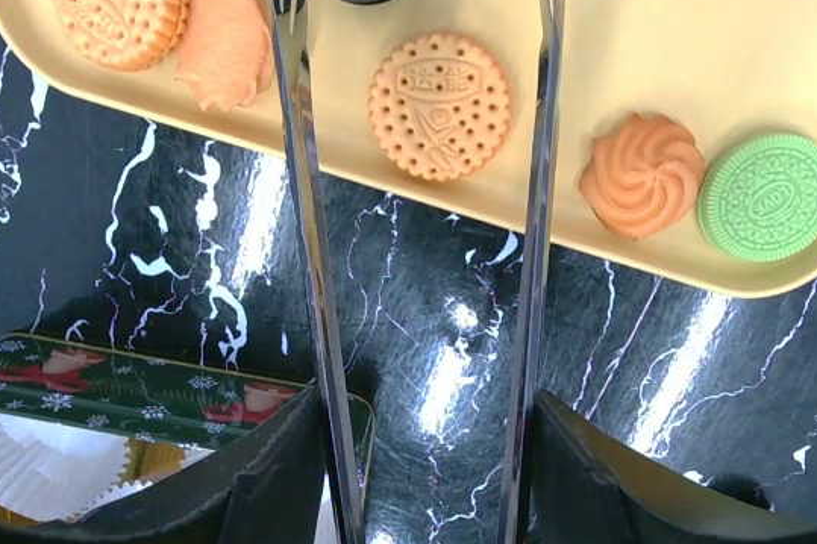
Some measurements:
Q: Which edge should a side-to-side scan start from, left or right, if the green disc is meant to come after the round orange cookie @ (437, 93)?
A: Left
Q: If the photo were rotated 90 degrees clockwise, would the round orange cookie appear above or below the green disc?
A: Above
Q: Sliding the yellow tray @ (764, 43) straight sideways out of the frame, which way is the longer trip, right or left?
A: Left
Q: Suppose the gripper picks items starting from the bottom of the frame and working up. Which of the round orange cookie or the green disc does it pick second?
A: The round orange cookie
